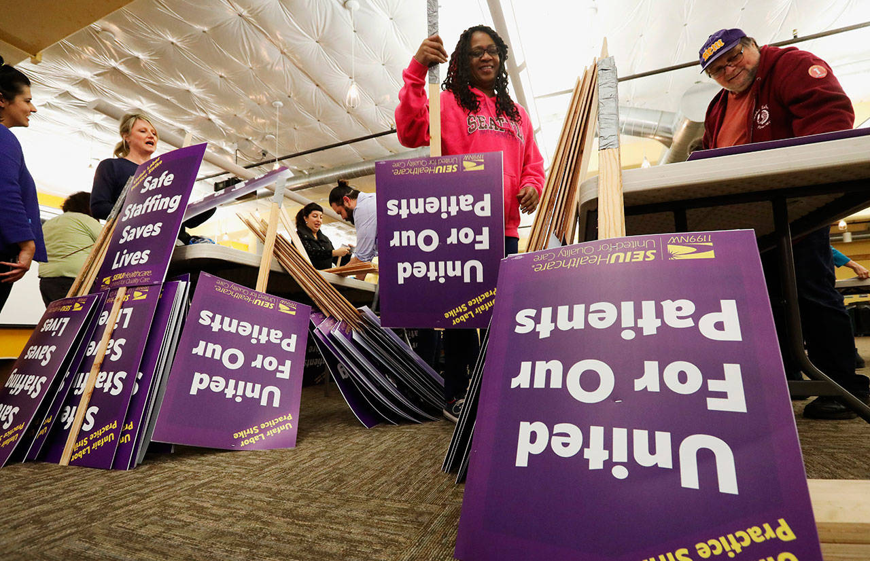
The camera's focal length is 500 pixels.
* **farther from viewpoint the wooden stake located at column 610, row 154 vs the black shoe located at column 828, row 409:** The black shoe
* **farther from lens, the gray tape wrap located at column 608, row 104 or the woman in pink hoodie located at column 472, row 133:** The woman in pink hoodie
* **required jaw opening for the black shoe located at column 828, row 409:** 0.1 m
